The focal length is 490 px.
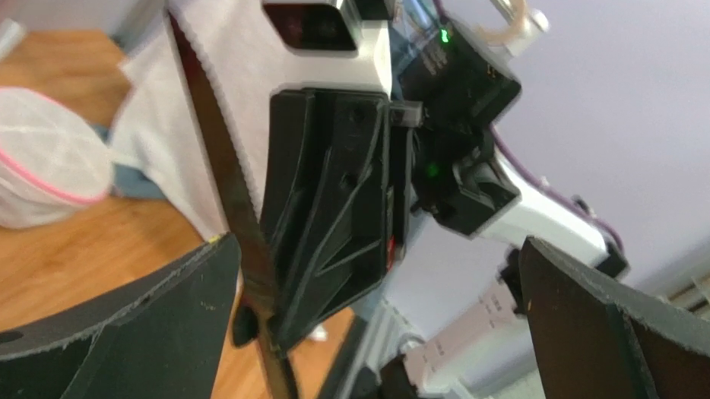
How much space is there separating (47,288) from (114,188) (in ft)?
0.598

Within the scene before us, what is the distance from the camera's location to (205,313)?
0.400 feet

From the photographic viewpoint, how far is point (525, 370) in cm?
98.4

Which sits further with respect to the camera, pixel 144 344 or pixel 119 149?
pixel 119 149

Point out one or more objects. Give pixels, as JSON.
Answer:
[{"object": "white mesh pouch", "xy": [14, 173]}]

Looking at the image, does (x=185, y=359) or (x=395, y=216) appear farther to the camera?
(x=395, y=216)

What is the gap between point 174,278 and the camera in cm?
10.6

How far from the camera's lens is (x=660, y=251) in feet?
2.813

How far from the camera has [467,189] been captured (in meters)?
0.341

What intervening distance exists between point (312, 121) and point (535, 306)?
0.149 m

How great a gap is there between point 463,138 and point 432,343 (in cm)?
40.4

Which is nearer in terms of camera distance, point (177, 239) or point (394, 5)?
point (394, 5)

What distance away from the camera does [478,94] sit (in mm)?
296

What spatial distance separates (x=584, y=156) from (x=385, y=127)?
0.717 metres

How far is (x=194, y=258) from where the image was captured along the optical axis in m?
0.120

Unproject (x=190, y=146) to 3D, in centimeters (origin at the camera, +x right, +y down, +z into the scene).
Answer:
(-23.7, -7.8, 72.6)

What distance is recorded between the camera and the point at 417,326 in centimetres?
104.5

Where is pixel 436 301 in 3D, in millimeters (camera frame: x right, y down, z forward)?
(169, 209, 1013)
